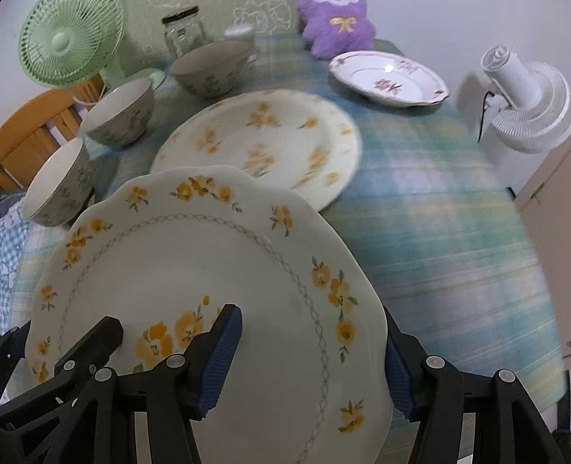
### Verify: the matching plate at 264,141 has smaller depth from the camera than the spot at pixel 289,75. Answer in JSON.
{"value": true}

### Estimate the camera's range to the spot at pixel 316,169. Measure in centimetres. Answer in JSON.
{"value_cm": 22.1}

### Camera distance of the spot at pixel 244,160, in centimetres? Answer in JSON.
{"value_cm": 26.2}

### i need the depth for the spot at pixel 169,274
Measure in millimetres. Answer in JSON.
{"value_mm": 140}

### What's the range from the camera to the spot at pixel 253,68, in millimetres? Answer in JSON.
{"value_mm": 400}

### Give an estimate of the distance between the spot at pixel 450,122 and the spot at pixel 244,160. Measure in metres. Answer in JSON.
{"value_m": 0.281}

